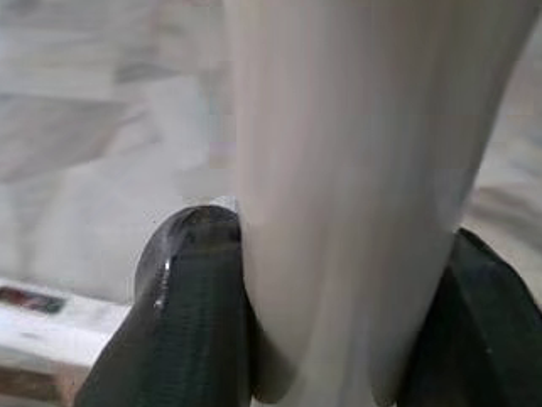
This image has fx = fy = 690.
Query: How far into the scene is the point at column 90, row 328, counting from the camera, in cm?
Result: roughly 101.3 cm
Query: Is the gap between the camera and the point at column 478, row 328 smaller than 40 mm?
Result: nope
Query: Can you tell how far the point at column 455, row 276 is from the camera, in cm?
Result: roughly 7.5 cm
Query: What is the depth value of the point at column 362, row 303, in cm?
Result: roughly 6.8 cm
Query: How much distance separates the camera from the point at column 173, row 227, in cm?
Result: roughly 8.7 cm
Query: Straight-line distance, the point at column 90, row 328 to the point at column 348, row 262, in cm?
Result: roughly 100.5 cm
